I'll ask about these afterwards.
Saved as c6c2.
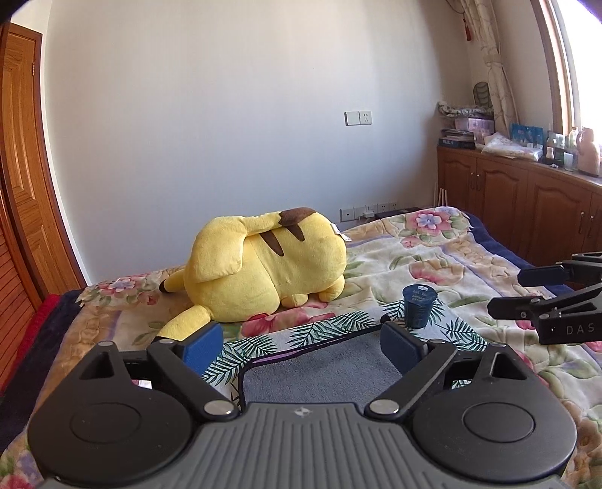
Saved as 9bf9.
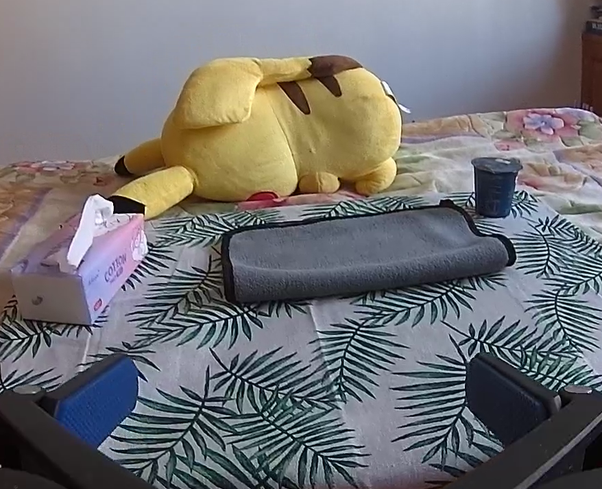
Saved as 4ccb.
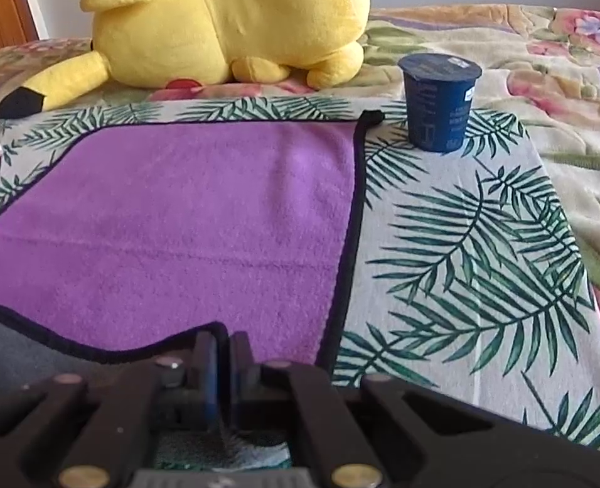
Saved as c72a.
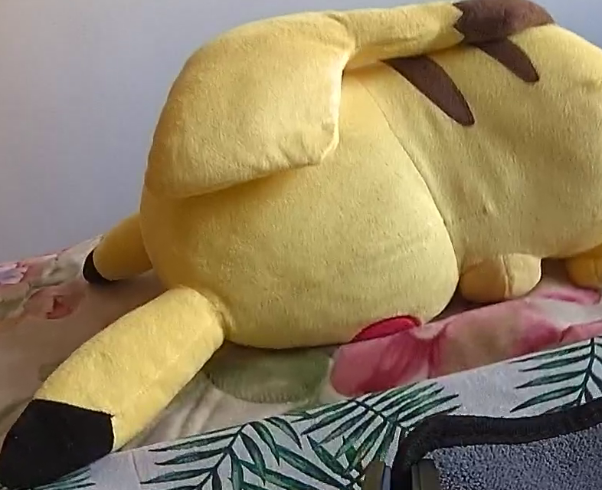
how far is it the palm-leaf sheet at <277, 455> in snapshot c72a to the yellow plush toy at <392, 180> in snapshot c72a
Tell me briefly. Roughly 18.3 centimetres.
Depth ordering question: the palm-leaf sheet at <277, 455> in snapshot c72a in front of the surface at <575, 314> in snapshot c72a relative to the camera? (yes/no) yes
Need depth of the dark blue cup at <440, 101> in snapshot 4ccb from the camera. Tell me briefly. I'd say 33.2 centimetres.
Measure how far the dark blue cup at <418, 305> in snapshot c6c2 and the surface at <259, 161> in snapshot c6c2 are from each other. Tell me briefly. approx 127.1 centimetres
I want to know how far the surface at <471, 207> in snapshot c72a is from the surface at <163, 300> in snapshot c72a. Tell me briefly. roughly 20.6 centimetres
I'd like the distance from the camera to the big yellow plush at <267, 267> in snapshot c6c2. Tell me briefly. Approximately 60.9 centimetres.
